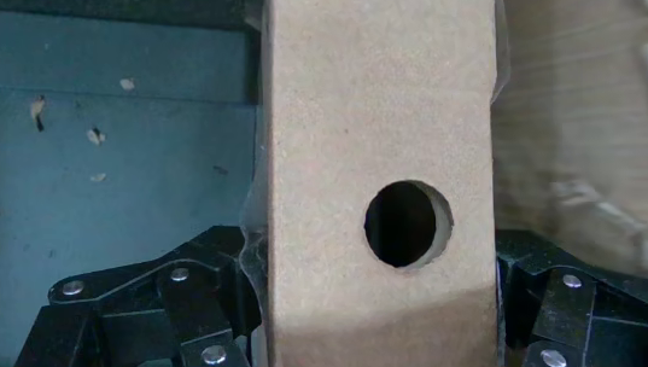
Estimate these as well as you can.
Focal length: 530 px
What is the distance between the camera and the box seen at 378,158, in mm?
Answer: 111 millimeters
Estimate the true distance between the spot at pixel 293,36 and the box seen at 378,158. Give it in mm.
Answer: 31 millimeters
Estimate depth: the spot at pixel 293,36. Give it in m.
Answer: 0.109 meters
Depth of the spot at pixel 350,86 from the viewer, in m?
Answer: 0.110 meters
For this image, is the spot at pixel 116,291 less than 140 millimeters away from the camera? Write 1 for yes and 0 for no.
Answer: 1
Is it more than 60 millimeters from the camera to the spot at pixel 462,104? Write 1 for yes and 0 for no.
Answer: 1
